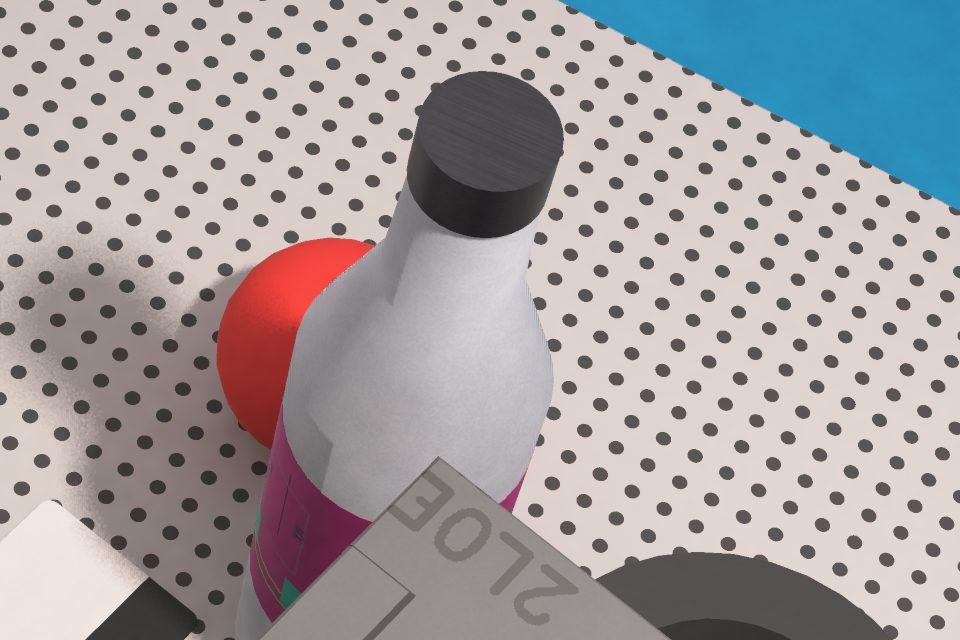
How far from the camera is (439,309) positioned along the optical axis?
67.5 cm

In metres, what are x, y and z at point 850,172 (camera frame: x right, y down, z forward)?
(0.111, -0.044, 0.947)

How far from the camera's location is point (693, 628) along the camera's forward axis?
80.7 cm

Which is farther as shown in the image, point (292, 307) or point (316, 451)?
point (292, 307)

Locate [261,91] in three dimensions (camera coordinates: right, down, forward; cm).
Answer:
(-6.4, -6.7, 92.8)

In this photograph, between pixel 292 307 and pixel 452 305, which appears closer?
pixel 452 305

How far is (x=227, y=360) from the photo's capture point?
836 mm

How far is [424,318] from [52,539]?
198mm

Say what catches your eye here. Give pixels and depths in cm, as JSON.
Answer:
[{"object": "bottle", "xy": [416, 344], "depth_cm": 68.5}]

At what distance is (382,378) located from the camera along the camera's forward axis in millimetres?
693

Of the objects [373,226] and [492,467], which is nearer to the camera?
[492,467]

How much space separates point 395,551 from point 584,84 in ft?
1.142

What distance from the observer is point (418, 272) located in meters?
0.669

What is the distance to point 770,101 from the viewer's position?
6.359 feet

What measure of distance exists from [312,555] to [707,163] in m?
0.240

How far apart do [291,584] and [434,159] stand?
0.544 feet

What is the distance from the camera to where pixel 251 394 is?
0.830 m

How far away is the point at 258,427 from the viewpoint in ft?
2.740
